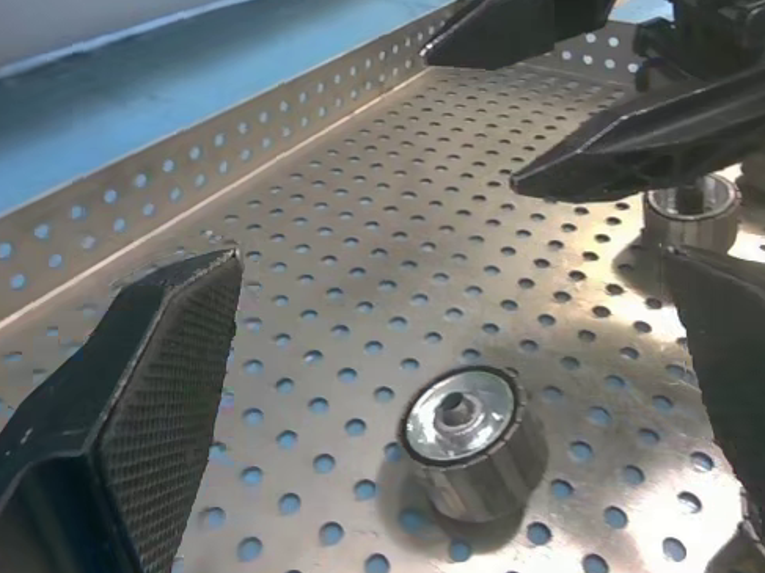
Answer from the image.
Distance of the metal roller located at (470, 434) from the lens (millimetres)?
Roughly 154 millimetres
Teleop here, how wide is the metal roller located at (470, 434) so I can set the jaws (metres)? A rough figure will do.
Roughly 0.03 metres
